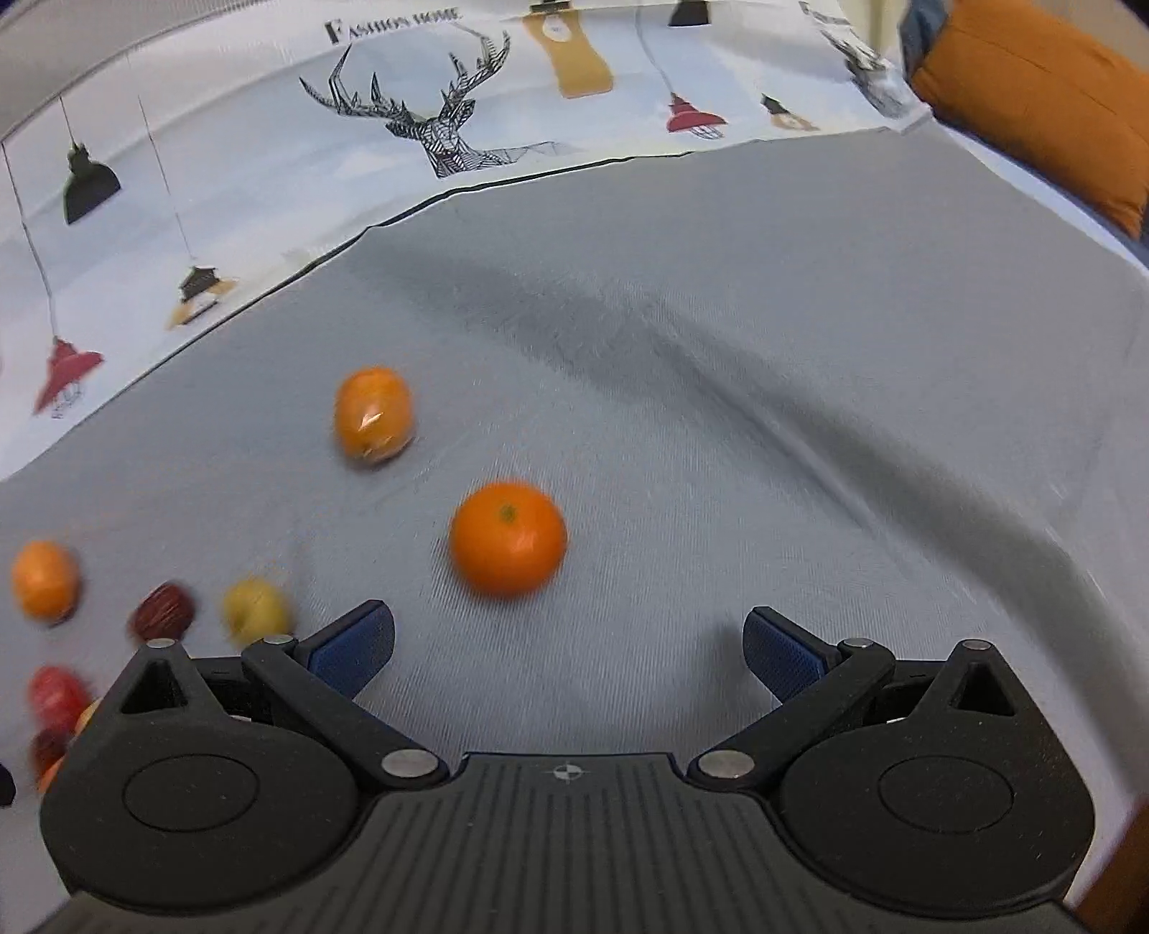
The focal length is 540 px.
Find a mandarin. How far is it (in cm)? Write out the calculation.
Pixel: (508, 539)
Endpoints: (448, 540), (567, 540)
Span in the image = 567 - 448 = 119 px
Physical span ≈ 3.6 cm
Distance = focal length × physical span / span in the image = 540 × 3.6 / 119 = 16.3 cm
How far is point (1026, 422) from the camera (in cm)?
18.7
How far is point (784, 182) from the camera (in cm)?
35.2
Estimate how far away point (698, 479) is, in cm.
18.4
